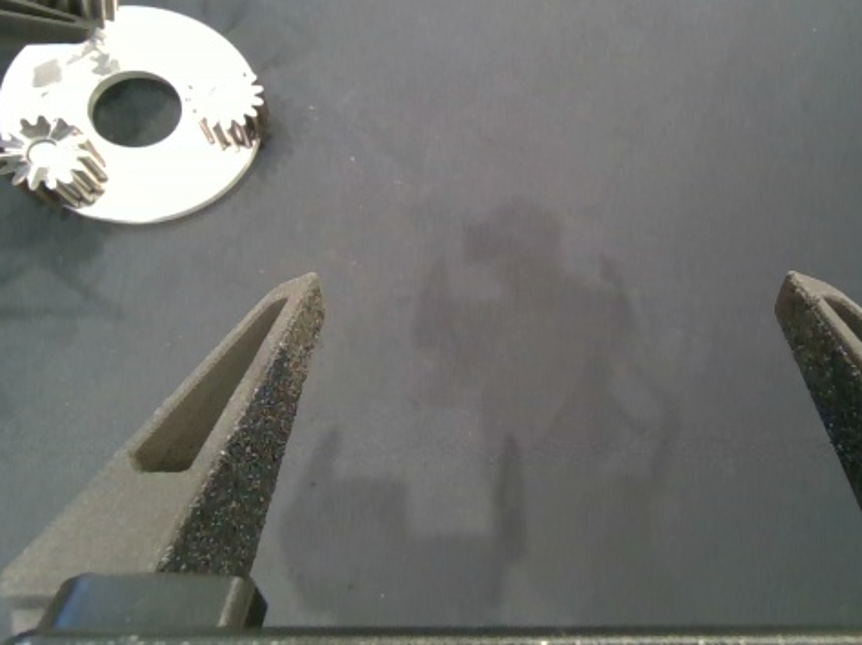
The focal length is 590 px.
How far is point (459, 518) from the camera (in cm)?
32.9
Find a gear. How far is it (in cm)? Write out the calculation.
Location: (48, 157)
Endpoints: (7, 138), (102, 183)
Apparent size = sqrt((102 - 7)^2 + (183 - 138)^2) = 105 px
Physical size: about 5.5 cm
Distance = focal length * physical size / apparent size = 590 * 5.5 / 105 = 30.9 cm
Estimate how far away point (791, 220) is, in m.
0.422
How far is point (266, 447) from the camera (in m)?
0.096
